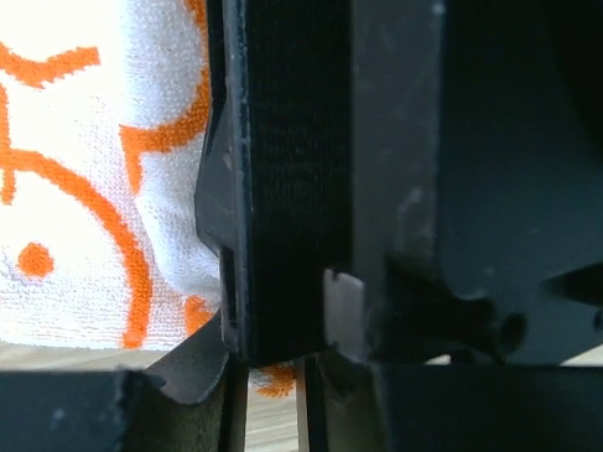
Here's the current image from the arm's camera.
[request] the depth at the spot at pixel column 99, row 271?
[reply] 0.15 m
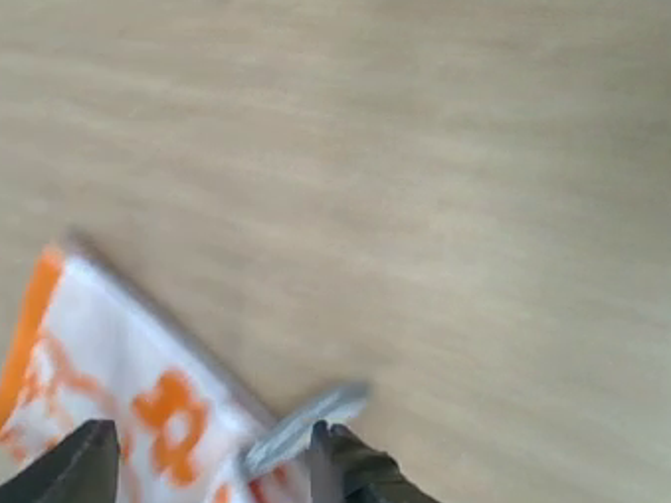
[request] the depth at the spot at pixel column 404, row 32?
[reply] 0.23 m
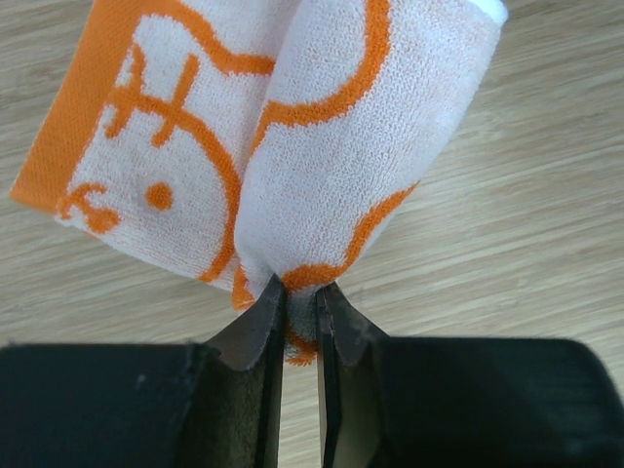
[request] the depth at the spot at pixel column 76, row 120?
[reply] 0.14 m
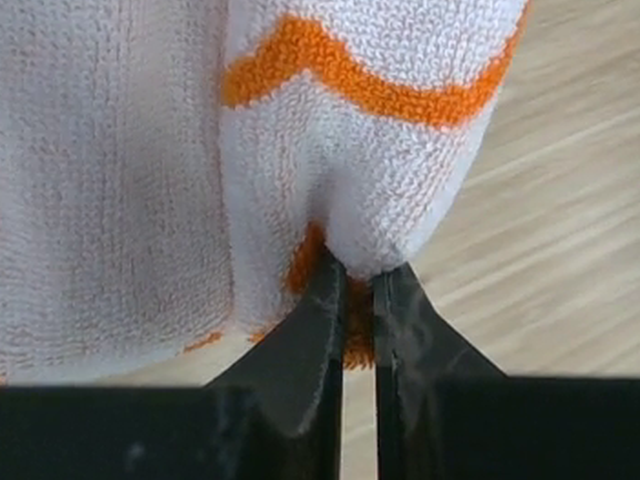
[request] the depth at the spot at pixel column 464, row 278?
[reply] 0.20 m
